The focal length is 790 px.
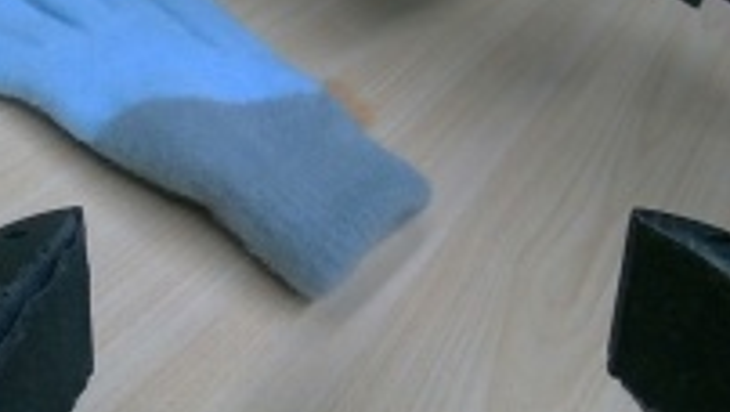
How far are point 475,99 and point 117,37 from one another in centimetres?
12.6

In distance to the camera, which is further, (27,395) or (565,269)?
(565,269)

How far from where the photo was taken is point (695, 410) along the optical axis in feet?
0.29

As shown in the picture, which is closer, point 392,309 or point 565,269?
point 392,309

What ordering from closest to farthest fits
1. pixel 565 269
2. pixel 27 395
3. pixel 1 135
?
pixel 27 395
pixel 1 135
pixel 565 269

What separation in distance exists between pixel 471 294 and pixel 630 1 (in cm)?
23.8

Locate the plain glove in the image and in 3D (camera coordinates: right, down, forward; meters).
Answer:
(171, 110), at (-0.047, -0.023, 0.186)

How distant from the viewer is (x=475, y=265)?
218 millimetres

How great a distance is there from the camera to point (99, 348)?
0.15 metres

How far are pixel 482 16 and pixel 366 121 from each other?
0.10m

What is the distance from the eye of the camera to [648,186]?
0.28 meters

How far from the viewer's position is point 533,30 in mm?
328

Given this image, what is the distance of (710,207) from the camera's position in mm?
290

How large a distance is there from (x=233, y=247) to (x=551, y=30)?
0.20 m

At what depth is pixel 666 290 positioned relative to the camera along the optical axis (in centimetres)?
9.3

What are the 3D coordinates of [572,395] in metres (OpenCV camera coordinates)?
(0.051, 0.047, 0.201)

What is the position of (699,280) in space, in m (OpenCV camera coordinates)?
(0.035, 0.008, 0.088)

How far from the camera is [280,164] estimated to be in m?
0.19
